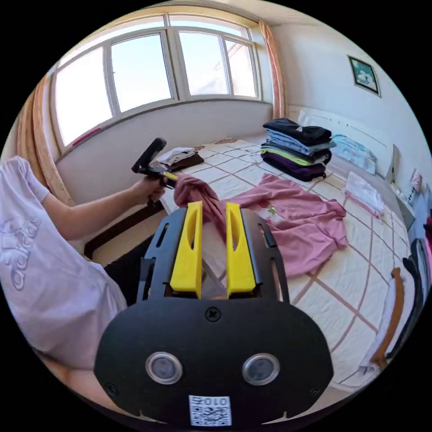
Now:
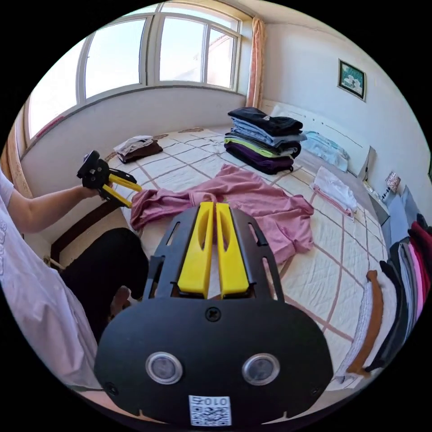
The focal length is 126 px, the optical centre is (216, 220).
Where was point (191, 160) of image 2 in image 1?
[233, 170]
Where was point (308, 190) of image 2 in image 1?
[340, 195]
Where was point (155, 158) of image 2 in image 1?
[198, 168]
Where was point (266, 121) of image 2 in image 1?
[300, 132]
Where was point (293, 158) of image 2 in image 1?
[325, 164]
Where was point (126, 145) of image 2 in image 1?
[171, 156]
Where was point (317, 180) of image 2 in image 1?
[347, 185]
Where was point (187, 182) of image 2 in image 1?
[234, 189]
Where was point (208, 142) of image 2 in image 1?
[244, 152]
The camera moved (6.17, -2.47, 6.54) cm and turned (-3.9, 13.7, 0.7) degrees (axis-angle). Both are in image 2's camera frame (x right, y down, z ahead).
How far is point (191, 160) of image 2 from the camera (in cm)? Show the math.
Same point in image 1: (233, 170)
Lens distortion: too large to triangulate
Estimated depth ≈ 61.2 cm
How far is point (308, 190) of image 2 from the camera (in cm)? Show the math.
Same point in image 1: (340, 195)
Lens distortion: too large to triangulate
Estimated depth ≈ 51.6 cm
